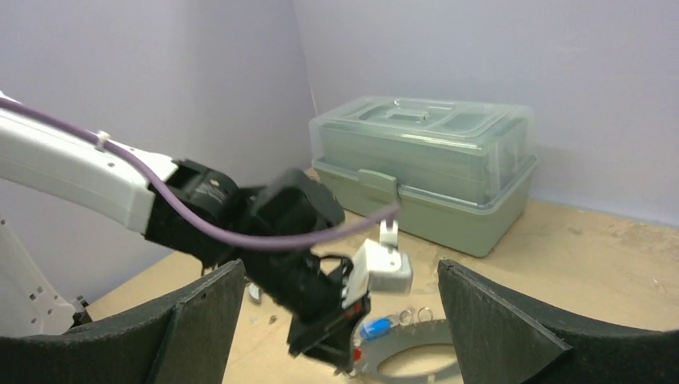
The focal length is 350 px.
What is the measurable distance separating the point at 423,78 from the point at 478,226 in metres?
0.39

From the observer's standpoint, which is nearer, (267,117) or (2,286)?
(2,286)

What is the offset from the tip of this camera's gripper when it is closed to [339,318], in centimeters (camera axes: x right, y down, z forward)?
(-0.4, 8.9, 20.5)

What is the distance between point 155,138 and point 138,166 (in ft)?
1.71

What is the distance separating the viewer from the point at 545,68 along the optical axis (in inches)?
24.22

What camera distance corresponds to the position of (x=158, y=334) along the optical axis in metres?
0.08

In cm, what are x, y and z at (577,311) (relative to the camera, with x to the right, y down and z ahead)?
(32.3, 16.1, 47.8)

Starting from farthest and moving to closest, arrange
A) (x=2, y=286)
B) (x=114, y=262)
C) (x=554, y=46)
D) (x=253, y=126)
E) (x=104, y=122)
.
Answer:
(x=253, y=126), (x=114, y=262), (x=104, y=122), (x=554, y=46), (x=2, y=286)

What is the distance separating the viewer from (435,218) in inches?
23.96

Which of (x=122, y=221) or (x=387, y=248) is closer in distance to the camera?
(x=122, y=221)

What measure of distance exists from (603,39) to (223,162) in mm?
810

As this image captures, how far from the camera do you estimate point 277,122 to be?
0.98m

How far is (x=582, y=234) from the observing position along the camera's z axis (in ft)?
1.99

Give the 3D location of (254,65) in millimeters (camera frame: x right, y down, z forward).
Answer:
(-235, -336, 891)

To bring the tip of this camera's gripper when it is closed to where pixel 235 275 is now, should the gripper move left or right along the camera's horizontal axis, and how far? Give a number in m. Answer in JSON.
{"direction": "left", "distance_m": 0.040}

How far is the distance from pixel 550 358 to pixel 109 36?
0.83m

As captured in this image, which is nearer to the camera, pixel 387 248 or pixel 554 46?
pixel 387 248

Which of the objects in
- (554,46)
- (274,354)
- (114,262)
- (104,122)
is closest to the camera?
(274,354)

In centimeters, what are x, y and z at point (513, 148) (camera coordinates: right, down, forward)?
(27.2, -7.7, 55.9)

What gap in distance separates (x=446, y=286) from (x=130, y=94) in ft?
2.55

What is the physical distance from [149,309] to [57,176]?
0.27 meters

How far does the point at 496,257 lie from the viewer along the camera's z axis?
1.958 ft

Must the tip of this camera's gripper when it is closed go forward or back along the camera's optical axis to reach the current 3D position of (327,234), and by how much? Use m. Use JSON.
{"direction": "forward", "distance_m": 0.162}

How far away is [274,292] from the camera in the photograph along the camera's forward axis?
350 mm

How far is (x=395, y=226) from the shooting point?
0.36 meters

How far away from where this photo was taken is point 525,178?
0.61m

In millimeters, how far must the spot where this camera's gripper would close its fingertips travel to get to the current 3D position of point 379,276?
191
